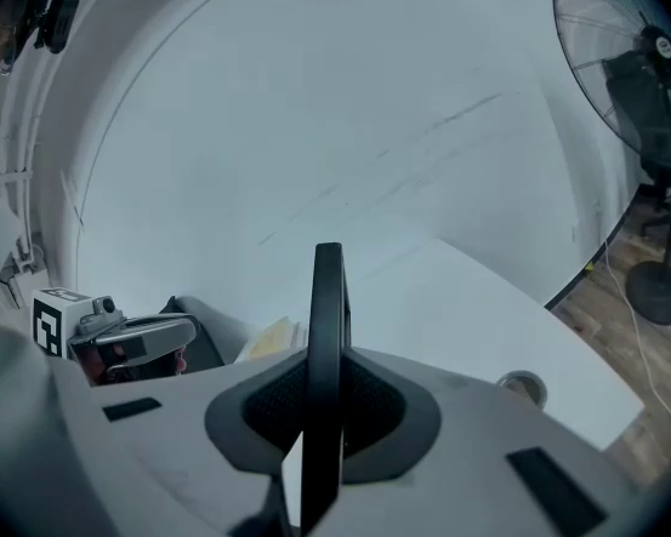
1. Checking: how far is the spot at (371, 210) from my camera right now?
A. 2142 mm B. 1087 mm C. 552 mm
C.
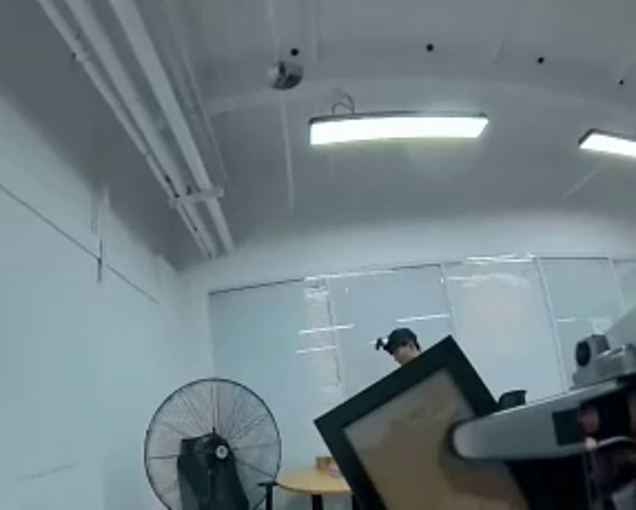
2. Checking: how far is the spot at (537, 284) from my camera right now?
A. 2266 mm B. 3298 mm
B.
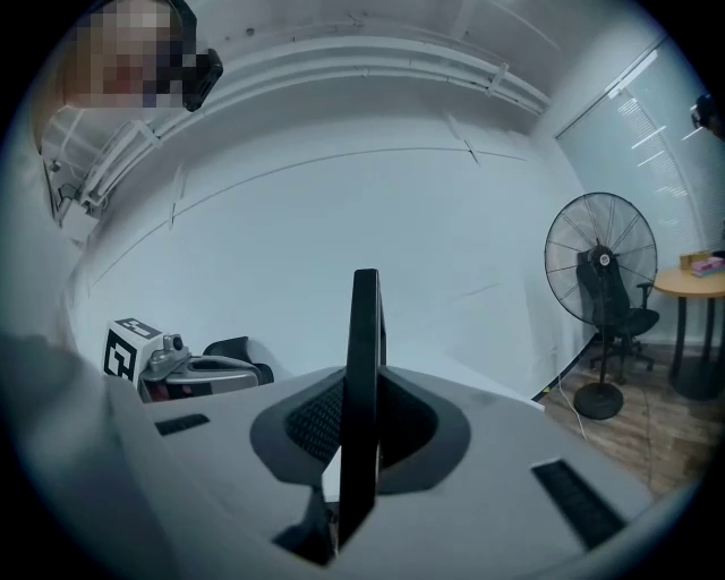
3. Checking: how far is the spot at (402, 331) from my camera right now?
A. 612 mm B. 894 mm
B.
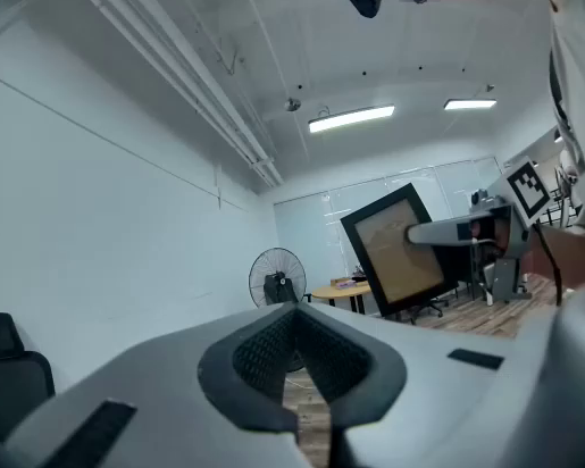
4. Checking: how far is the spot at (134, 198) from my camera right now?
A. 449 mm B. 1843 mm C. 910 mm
C.
